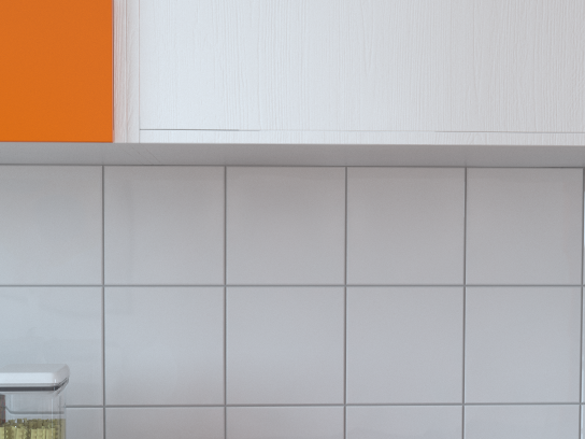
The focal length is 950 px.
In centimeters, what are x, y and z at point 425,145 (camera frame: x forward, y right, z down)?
(115, 16, -9)

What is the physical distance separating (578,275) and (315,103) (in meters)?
0.60

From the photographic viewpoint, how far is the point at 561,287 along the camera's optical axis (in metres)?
1.50

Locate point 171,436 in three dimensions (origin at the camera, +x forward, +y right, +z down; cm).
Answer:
(146, -19, 34)

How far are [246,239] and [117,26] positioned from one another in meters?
0.46

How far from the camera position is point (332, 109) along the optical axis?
1133 mm

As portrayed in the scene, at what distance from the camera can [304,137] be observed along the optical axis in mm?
1130

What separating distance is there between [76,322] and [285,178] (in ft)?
1.28

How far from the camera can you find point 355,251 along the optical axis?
58.3 inches

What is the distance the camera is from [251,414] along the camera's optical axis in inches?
57.8

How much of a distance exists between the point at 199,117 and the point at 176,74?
56 mm

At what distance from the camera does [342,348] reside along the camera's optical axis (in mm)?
1477

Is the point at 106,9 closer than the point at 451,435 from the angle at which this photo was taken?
Yes

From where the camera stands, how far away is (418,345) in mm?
1484

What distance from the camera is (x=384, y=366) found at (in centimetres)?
148

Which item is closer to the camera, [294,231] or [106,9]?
[106,9]

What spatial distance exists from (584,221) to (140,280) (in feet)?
2.30

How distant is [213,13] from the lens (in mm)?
1126

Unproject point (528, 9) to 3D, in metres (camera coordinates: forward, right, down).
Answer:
(1.15, 0.28, -0.25)

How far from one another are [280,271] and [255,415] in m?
0.23

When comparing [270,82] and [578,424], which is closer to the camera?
[270,82]
